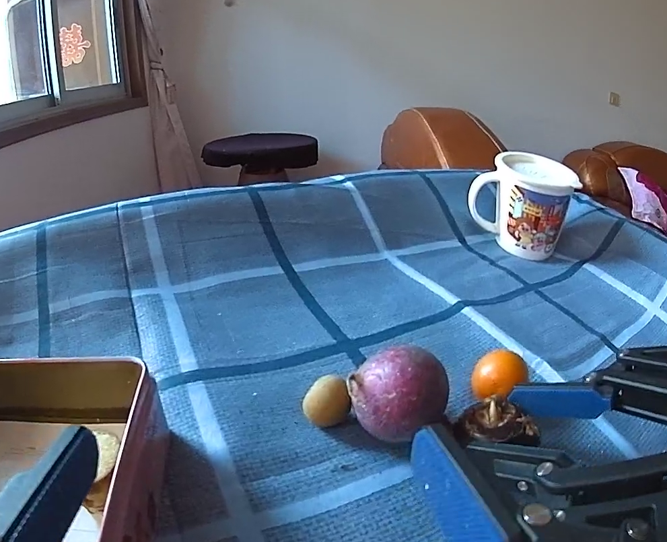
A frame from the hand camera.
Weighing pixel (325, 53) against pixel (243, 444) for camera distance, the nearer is pixel (243, 444).
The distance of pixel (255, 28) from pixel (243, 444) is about 2.50 m.
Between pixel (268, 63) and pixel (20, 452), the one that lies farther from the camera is pixel (268, 63).
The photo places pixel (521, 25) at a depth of 2.04 m.
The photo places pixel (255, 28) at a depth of 2.12 m.
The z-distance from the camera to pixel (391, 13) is 2.07 m.
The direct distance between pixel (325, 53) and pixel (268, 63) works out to 0.34 m.
